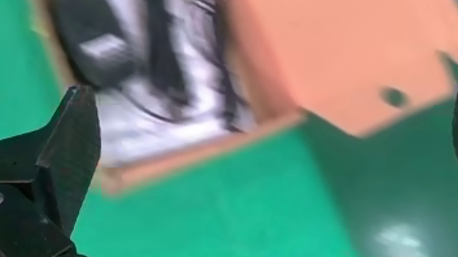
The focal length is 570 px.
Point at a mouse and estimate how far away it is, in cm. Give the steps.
Pixel: (91, 30)
Edge pixels: (63, 46), (117, 19)
Size in the image = √((117 − 63)² + (46 − 19)²) = 60 px
Actual size ≈ 5.1 cm
Depth = focal length × actual size / size in the image = 570 × 5.1 / 60 = 48.5 cm
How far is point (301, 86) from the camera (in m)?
0.494
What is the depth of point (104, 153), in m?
0.462
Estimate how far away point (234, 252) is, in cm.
47.4
